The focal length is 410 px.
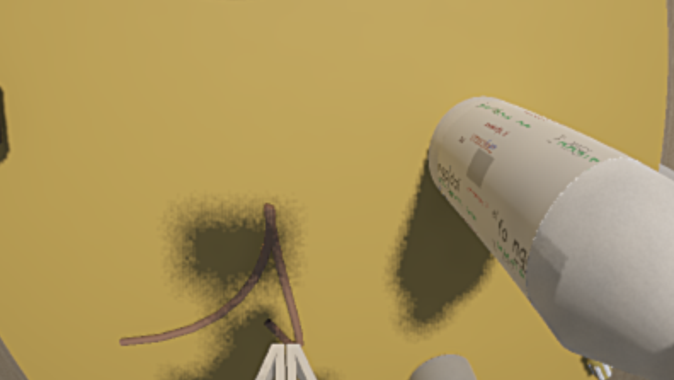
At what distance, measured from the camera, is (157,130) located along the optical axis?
186 mm

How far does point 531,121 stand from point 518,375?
9.05 inches

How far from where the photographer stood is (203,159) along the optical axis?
0.638 ft

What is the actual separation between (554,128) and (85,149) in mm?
216

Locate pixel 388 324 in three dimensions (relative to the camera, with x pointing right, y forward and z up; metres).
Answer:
(0.034, 0.245, -0.083)

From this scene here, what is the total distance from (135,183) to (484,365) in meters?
0.265

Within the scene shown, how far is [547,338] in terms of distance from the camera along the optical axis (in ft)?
0.882

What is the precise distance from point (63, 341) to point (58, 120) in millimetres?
162

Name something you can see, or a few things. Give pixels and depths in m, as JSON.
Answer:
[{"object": "screwdriver", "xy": [599, 370], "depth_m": 0.272}, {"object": "bottle", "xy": [605, 256], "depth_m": 0.085}]

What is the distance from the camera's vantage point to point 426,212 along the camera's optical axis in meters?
0.218

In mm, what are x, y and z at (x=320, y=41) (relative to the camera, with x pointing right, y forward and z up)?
(-6, 180, 69)

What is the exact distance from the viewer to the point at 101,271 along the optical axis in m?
0.211

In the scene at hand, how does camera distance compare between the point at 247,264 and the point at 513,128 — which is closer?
the point at 513,128

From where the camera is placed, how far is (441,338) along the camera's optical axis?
0.835 feet

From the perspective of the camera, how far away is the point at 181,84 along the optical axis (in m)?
0.180

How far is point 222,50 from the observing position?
0.579ft
